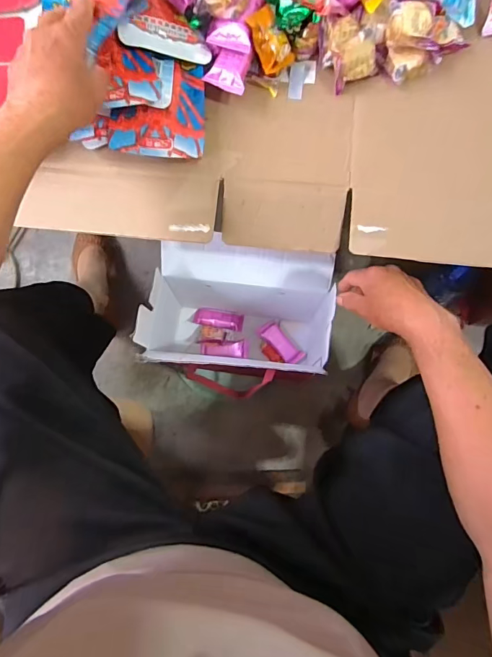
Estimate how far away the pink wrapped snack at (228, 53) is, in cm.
43.9
